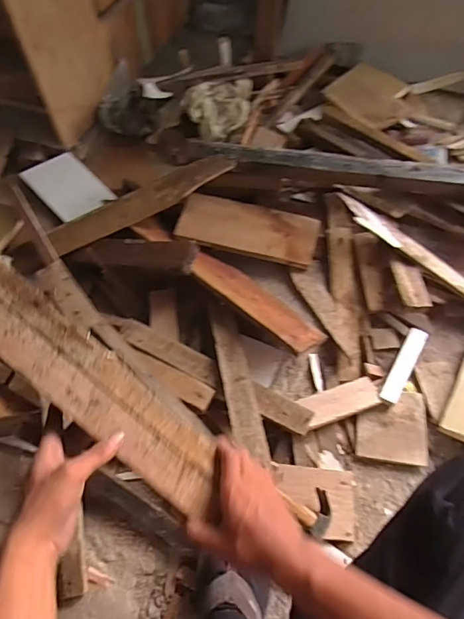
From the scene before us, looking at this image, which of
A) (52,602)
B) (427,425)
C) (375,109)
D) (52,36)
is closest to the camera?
(52,602)

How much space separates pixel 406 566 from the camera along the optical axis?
47.5 centimetres

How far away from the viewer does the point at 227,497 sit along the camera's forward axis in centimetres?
46.2

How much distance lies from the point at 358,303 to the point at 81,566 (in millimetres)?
659

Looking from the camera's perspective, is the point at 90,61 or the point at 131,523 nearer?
the point at 131,523

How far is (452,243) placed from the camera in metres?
0.961

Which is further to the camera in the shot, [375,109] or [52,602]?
[375,109]

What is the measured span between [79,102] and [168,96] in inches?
9.12

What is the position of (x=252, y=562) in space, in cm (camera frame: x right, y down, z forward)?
(2.0, 24.6, 43.2)

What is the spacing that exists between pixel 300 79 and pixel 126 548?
120.6 cm

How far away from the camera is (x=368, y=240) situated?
36.03 inches

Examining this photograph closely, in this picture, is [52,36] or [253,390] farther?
[52,36]

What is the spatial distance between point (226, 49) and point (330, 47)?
1.010 ft

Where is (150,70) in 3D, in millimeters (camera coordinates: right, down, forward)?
(-253, -744, 1384)

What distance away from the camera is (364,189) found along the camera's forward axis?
39.24 inches

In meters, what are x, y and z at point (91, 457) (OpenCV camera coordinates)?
(-0.135, 0.142, 0.427)

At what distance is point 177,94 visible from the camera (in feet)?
3.673

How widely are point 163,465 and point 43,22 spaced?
3.284 feet

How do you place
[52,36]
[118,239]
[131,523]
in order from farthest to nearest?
[52,36], [118,239], [131,523]

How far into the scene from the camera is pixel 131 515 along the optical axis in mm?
689

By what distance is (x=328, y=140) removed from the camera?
105.9 cm

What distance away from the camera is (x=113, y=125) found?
1.188 metres

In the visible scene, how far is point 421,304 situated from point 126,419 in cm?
61.2
